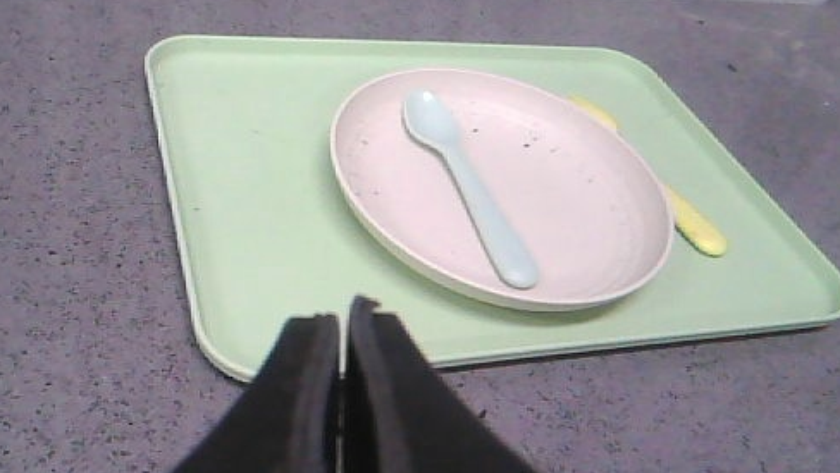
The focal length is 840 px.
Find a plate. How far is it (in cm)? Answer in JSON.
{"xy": [587, 207], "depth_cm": 50.7}
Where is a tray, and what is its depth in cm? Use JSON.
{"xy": [274, 245], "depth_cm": 43.5}
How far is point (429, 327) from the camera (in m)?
0.412
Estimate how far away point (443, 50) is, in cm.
61.0
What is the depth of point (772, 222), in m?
0.535
